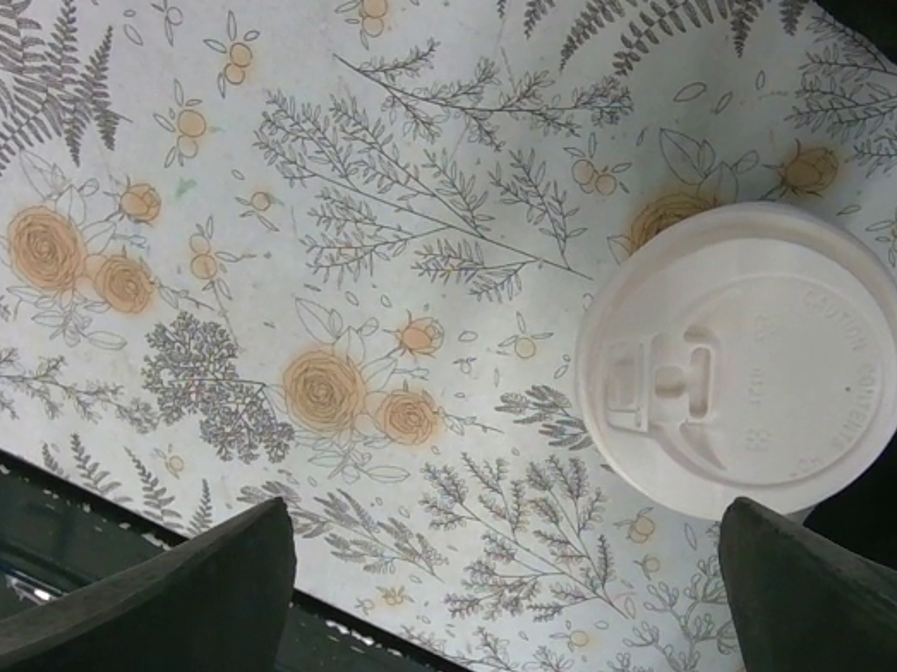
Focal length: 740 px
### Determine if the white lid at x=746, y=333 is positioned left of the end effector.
Nope

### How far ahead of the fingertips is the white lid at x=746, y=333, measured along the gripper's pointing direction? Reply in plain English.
Along where the gripper points, the separation between its tips and the white lid at x=746, y=333 is 60 millimeters.

